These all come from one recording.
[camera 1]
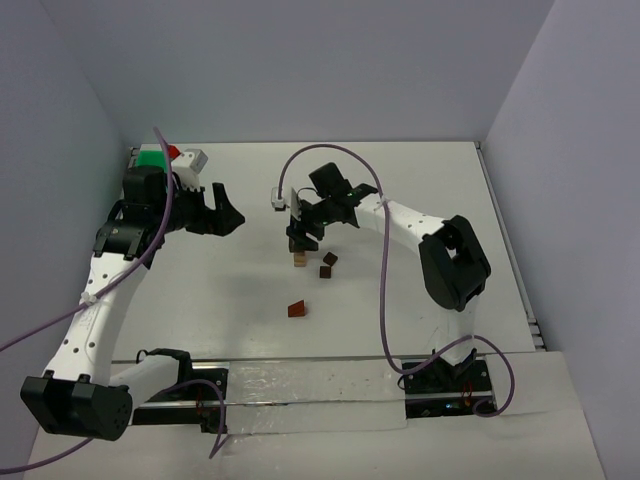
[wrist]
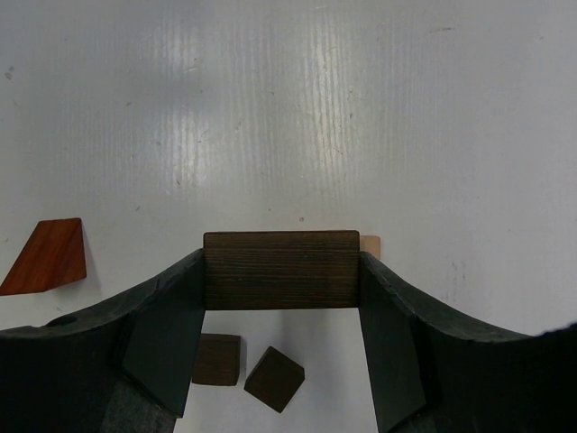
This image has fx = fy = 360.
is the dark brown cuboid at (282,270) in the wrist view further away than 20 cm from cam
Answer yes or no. no
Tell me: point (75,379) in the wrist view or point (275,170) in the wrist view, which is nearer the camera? point (75,379) in the wrist view
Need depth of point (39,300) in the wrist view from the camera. around 24.3 cm
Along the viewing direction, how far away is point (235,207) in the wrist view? around 24.3 cm
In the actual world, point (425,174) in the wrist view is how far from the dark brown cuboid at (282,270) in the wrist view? around 15.1 cm
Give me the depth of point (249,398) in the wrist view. around 24.5 cm
